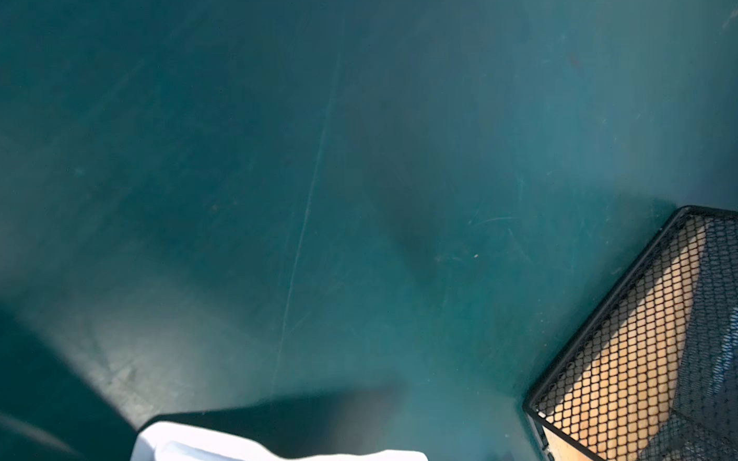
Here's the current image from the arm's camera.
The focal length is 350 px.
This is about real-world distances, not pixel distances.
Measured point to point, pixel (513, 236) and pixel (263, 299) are 105 mm apart.
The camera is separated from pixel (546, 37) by 127 mm.
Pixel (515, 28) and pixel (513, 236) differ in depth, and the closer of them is pixel (515, 28).
